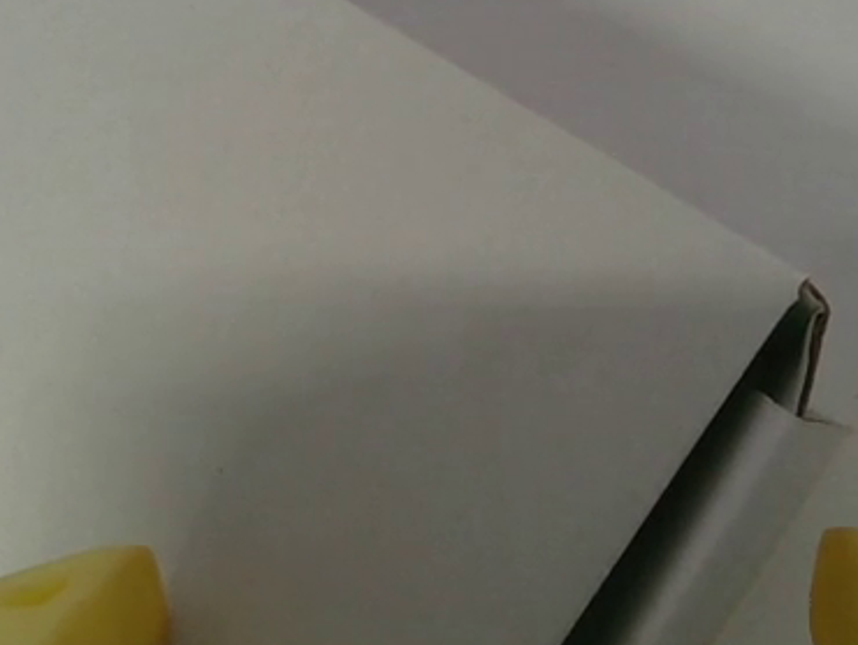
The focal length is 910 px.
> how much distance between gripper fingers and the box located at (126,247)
5.0 cm
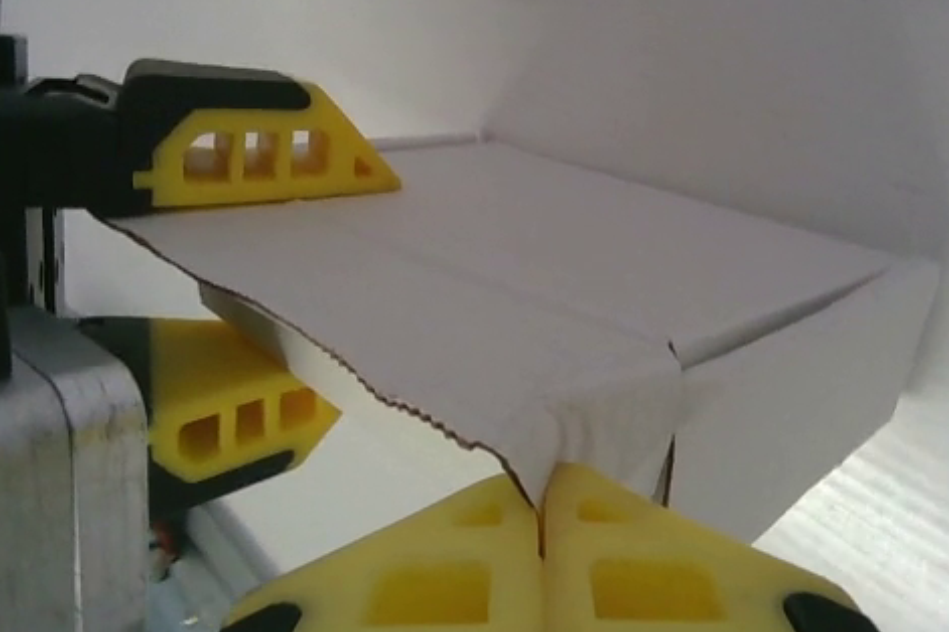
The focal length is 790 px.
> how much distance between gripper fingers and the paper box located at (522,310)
3.1 cm
